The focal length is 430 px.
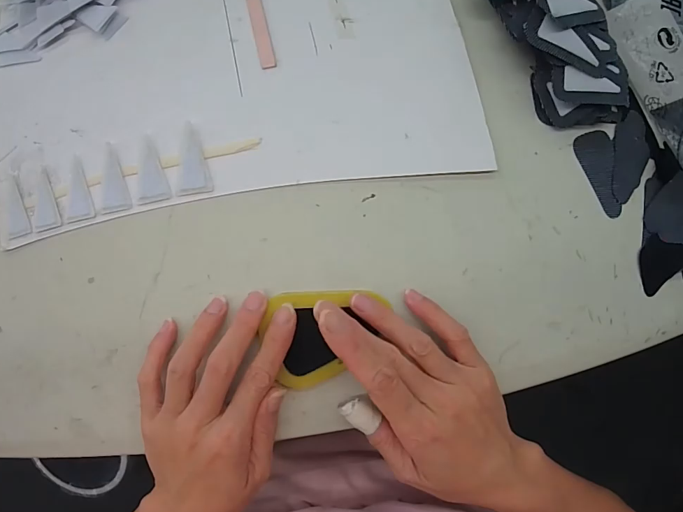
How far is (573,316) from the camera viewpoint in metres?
0.288

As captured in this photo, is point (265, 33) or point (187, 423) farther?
point (265, 33)

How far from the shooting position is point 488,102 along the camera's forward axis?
28.2 centimetres

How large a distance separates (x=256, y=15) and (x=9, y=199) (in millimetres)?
230

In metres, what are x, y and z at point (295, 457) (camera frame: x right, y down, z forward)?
(-0.036, 0.180, 0.352)

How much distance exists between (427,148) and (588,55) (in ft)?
0.478

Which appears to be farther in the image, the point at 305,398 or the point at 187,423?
the point at 305,398

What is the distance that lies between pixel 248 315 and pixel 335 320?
2.23 inches

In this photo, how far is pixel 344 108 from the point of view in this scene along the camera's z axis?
0.898ft

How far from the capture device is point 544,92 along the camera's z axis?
0.910ft

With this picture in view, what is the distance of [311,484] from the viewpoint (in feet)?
1.081

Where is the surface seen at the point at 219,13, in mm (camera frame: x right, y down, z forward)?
(-79, -178, 267)

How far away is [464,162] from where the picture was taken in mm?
279

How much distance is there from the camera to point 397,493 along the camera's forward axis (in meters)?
0.320

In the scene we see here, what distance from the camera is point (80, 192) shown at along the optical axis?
256 mm

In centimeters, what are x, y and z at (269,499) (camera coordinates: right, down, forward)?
(-5.7, 21.3, 32.9)

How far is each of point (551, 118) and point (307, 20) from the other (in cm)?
18.8

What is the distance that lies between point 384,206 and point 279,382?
0.132m

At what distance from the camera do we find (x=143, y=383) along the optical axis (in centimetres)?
24.3

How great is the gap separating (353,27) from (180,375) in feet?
0.853

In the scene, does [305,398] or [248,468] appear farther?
[305,398]
